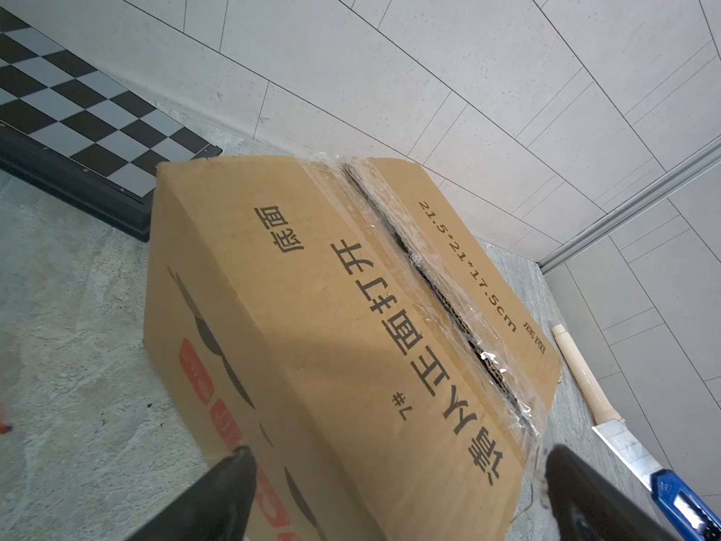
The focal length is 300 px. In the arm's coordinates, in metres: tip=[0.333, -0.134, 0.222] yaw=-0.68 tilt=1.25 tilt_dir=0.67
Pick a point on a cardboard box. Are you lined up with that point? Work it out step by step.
Cardboard box: pixel (311, 352)
Spot straight below the gripper: (349, 481)
Error right in the picture ≈ -0.026 m
Error up in the picture ≈ 0.041 m
Picture right, in the arm's axes = (cos(yaw), sin(yaw)) = (cos(-0.68), sin(-0.68)) = (0.778, -0.629)
Picture up, in the arm's axes = (-sin(yaw), cos(yaw)) = (0.629, 0.778)
Move = error right · picture right + error up · picture up = -0.026 · (0.778, -0.629) + 0.041 · (0.629, 0.778) = (0.006, 0.048) m
Goal = tip + move = (0.333, -0.134) + (0.006, 0.048) = (0.339, -0.086) m
Length of the move = √(0.006² + 0.048²) = 0.048 m
Lined up (within 0.02 m)? 0.048 ≥ 0.02, so no
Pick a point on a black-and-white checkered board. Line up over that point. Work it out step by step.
Black-and-white checkered board: pixel (46, 93)
Spot straight below the gripper: (349, 481)
Error right in the picture ≈ -0.262 m
Error up in the picture ≈ 0.277 m
Picture right, in the arm's axes = (cos(yaw), sin(yaw)) = (cos(-0.68), sin(-0.68)) = (0.778, -0.629)
Picture up, in the arm's axes = (-sin(yaw), cos(yaw)) = (0.629, 0.778)
Move = error right · picture right + error up · picture up = -0.262 · (0.778, -0.629) + 0.277 · (0.629, 0.778) = (-0.030, 0.380) m
Goal = tip + move = (0.333, -0.134) + (-0.030, 0.380) = (0.303, 0.246) m
Length of the move = √((-0.030)² + 0.380²) = 0.381 m
Already lined up (within 0.02 m)? 0.381 ≥ 0.02, so no
